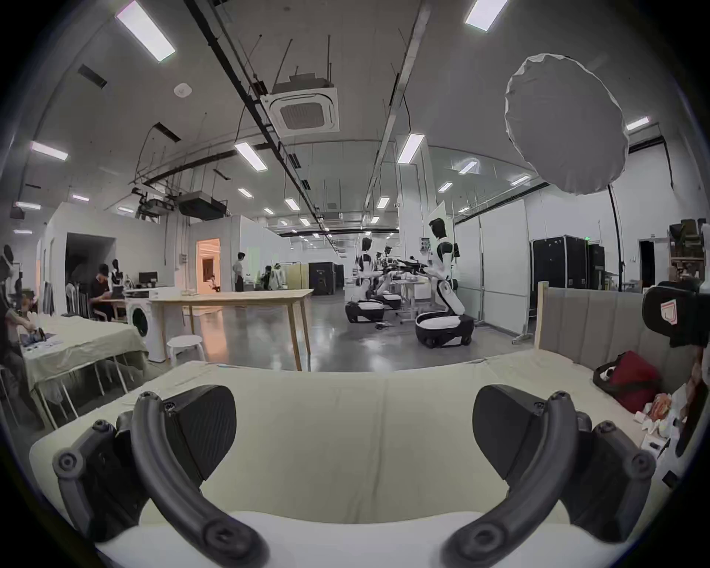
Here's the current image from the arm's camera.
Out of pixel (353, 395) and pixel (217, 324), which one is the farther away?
pixel (217, 324)
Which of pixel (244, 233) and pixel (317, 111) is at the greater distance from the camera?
pixel (244, 233)
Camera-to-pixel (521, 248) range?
~2.08 m
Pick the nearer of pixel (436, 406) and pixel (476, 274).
pixel (436, 406)
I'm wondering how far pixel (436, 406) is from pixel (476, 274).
~3.17 m
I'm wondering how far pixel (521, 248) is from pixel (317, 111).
~3.34 m
